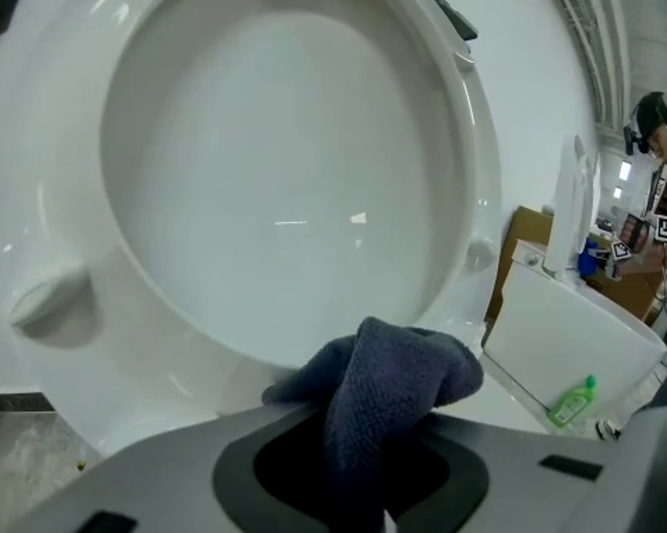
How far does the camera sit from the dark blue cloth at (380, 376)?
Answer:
77 mm
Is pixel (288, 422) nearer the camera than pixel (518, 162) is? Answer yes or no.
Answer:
yes
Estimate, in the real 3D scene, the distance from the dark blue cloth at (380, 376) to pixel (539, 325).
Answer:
863 mm
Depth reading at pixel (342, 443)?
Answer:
64 mm
